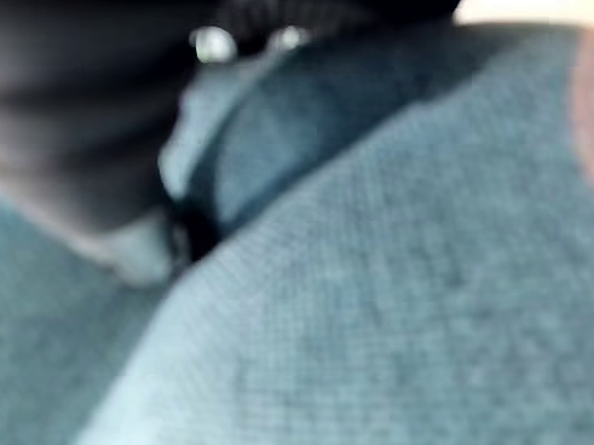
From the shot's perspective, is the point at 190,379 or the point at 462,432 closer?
the point at 462,432

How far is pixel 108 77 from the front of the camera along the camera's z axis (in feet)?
0.20

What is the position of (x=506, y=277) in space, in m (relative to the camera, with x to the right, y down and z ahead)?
(0.039, 0.010, 0.071)

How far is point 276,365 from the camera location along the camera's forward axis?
0.08 m

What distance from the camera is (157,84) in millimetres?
66

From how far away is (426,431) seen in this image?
64mm

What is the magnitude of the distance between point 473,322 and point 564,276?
0.060ft

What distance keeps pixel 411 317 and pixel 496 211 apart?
0.03 metres

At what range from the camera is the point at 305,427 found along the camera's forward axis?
6.9 cm

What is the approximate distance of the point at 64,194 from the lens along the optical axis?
0.08 meters

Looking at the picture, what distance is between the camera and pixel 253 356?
0.08 metres

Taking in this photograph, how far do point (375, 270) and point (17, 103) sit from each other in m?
0.07

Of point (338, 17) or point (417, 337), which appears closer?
point (417, 337)

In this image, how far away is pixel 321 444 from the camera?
0.07 m

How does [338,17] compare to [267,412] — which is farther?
[338,17]

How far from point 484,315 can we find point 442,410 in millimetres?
18

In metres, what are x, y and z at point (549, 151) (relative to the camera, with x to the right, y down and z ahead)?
(0.055, -0.015, 0.082)

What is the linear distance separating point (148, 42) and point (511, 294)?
7.5 cm

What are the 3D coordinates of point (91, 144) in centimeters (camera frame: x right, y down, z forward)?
(-3.7, -1.4, 6.9)

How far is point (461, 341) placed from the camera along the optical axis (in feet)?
0.22

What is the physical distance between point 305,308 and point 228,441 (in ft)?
0.10
